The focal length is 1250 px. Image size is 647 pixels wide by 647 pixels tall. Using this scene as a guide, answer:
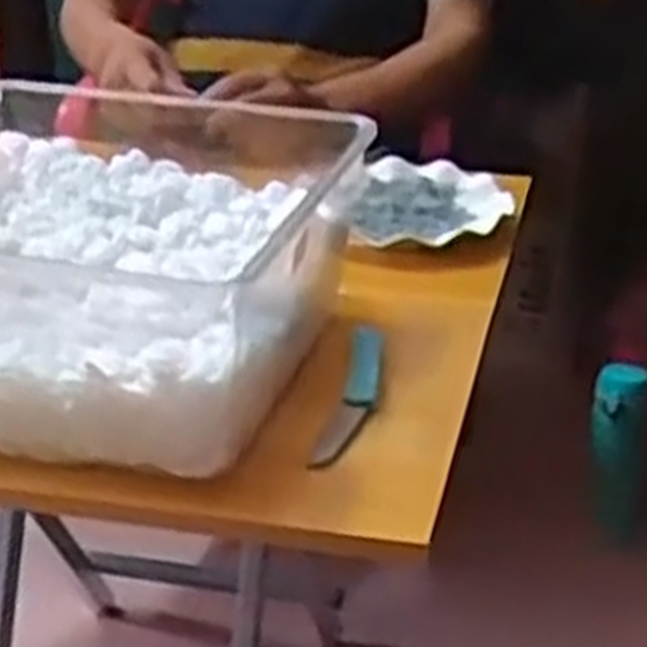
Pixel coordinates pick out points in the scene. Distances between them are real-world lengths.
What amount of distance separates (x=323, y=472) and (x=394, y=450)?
6.0cm

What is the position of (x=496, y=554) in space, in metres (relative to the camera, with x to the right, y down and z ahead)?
(0.196, 0.262, 1.395)

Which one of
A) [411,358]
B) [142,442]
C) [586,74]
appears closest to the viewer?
[142,442]

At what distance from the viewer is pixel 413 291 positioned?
3.119 feet

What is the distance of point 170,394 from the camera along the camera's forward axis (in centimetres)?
66.9

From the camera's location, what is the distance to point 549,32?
4.890 feet

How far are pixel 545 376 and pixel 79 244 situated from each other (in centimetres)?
71.8

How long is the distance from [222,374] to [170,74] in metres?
0.58

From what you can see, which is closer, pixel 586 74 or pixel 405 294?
pixel 405 294

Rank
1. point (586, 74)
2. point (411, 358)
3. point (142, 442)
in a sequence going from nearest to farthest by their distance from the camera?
point (142, 442) < point (411, 358) < point (586, 74)

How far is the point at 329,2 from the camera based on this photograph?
144.4 centimetres

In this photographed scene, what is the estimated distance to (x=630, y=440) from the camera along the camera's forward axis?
1407 millimetres

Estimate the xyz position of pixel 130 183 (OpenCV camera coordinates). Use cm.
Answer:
(-13.4, -9.7, 88.3)

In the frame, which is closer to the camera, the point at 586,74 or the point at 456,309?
the point at 456,309

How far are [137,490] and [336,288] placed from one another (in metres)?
0.28

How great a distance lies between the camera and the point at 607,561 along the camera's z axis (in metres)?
1.40

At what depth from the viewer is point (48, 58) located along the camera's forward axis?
190.4cm

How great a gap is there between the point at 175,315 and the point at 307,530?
0.16m

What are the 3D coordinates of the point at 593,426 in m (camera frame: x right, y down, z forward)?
(0.307, 0.117, 1.406)

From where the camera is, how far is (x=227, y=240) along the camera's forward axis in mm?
830

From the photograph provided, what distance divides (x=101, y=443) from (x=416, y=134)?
926mm

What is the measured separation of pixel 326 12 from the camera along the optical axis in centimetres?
144.8
